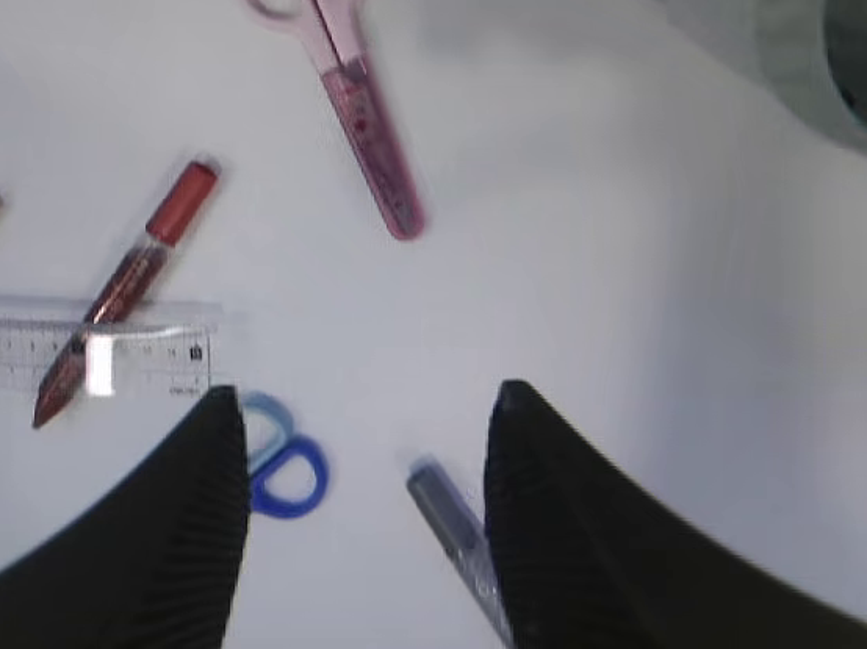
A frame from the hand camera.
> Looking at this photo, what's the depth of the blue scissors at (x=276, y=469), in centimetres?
31.5 cm
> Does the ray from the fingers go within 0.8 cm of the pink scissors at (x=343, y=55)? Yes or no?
no
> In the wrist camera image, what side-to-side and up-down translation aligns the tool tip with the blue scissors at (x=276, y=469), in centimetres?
3.2 cm left, then 14.1 cm down
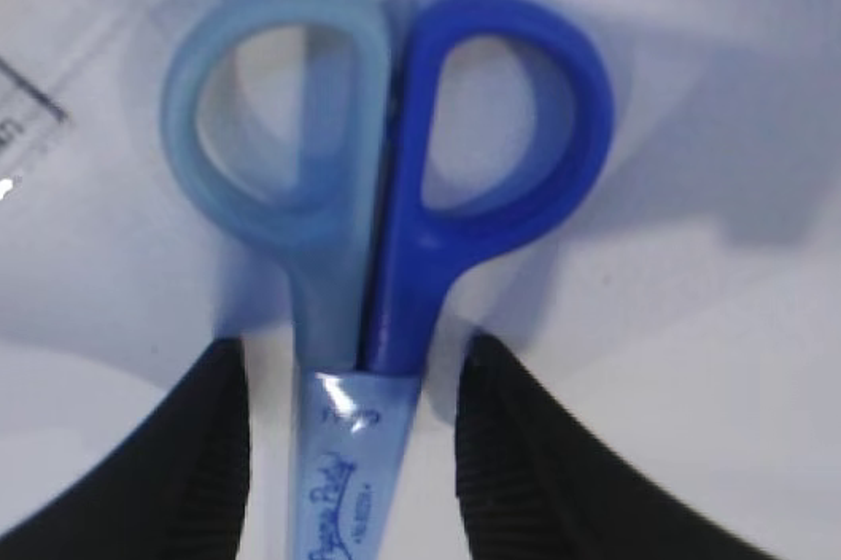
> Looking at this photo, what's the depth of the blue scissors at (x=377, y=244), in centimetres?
10.2 cm
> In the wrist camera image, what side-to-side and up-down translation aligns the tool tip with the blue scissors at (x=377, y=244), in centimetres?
0.4 cm right, then 2.5 cm up
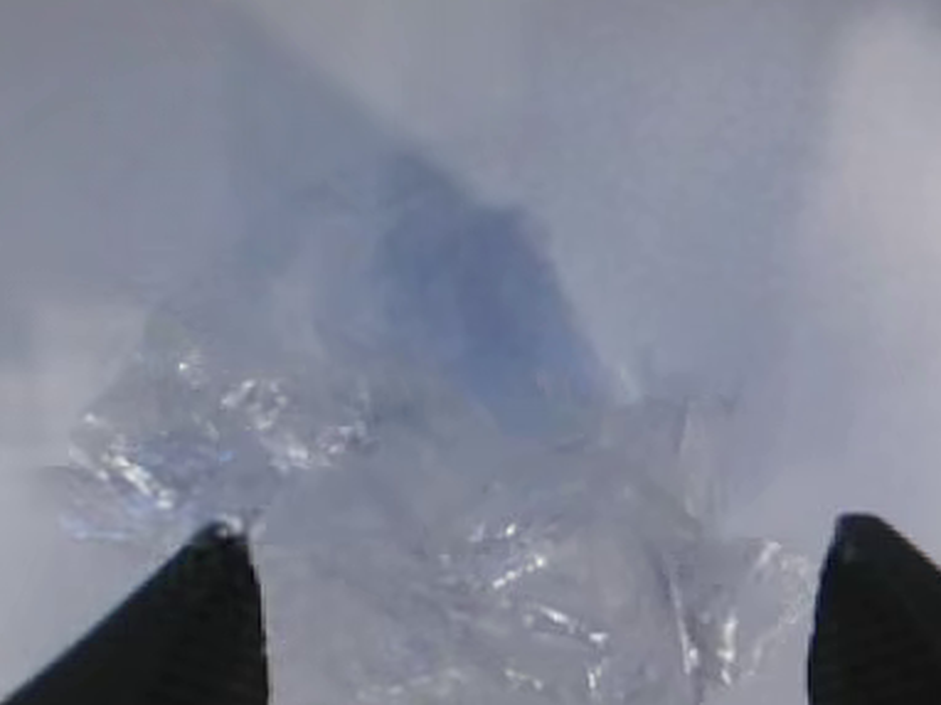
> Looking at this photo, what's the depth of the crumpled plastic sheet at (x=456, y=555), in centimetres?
16.6 cm
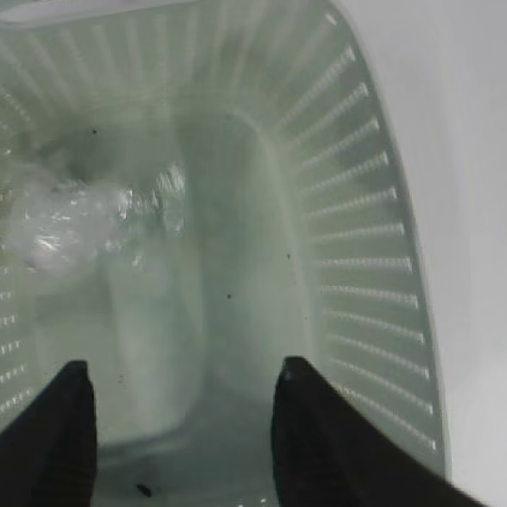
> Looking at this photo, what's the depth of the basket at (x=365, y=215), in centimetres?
21.4 cm
